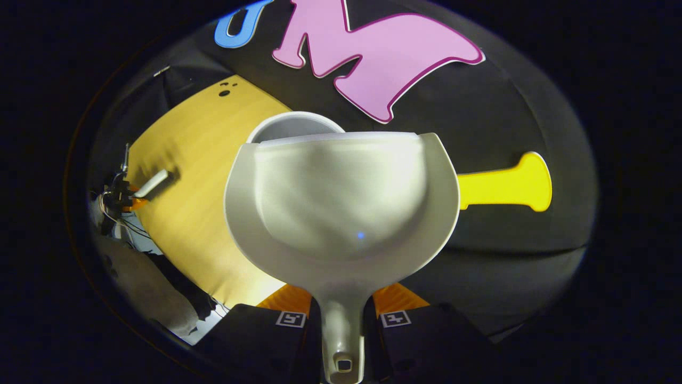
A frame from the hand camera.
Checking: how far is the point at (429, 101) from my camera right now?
22.1 centimetres.
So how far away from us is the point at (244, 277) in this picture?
40.4 centimetres.
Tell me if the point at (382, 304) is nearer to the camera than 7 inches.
Yes.
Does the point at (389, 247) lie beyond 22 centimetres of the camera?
No.
